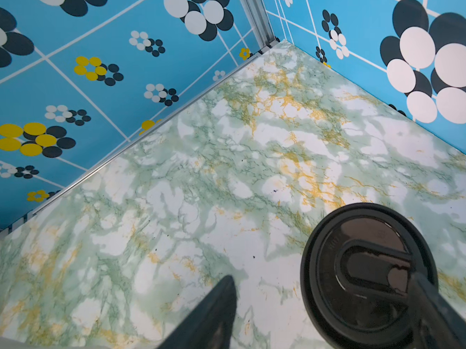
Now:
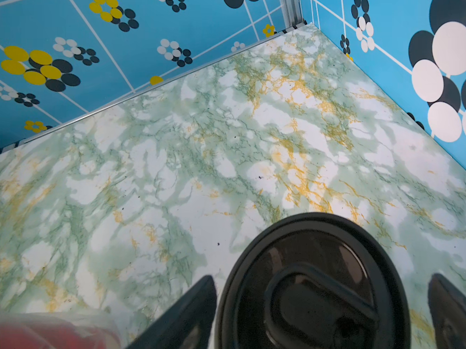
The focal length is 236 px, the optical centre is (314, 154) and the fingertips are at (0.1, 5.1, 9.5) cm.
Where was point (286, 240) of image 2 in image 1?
[335, 229]
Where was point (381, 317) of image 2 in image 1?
[416, 259]
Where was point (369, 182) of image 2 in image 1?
[370, 172]
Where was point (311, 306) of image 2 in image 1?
[368, 264]
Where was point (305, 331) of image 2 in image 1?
[371, 280]
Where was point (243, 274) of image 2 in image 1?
[314, 264]
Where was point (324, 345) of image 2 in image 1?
[386, 285]
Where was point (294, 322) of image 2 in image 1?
[362, 276]
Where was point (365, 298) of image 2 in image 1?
[402, 249]
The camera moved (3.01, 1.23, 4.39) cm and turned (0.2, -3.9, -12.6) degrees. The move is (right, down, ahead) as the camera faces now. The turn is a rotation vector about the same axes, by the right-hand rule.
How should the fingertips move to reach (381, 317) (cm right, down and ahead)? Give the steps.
In image 1: (416, 259)
Lens distortion: small
With the camera's turn undone = (416, 259) rotated by (-0.2, 3.9, 12.6) degrees = (409, 285)
Disparity in y = 285 − 317 = -32 px
Pixels from centre = 285 − 154 = 131 px
Depth = (focal length × move down − pixels from centre × move ahead) ÷ disparity = (236 × 1.23 − 131 × 4.39) ÷ (-32) = (290.28 − 575.09) ÷ (-32) = -284.81 ÷ (-32) = 8.9 cm
Right of the camera ≈ 2.5 cm
Down from the camera ≈ 5.8 cm
From the fingertips = (right, down, depth) − fingertips = (2.5, 5.8, 8.9) − (0.1, 5.1, 9.5) = (2.4, 0.7, -0.6) cm
Between the fingers? maybe
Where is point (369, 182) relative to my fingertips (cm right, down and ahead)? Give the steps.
In image 1: (370, 172)
Lens distortion: small
With the camera's turn undone = (370, 172) rotated by (-0.2, 3.9, 12.6) degrees = (382, 187)
Disparity in x = 382 − 369 = 13 px
Pixels from centre = 382 − 314 = 68 px
Depth = (focal length × move right − pixels from centre × move ahead) ÷ disparity = (236 × 3.01 − 68 × 4.39) ÷ 13 = (710.36 − 298.52) ÷ 13 = 411.84 ÷ 13 = 31.7 cm
Right of the camera ≈ 7.3 cm
Down from the camera ≈ 3.5 cm
From the fingertips = (right, down, depth) − fingertips = (7.3, 3.5, 31.7) − (0.1, 5.1, 9.5) = (7.2, -1.6, 22.2) cm
Between the fingers? no
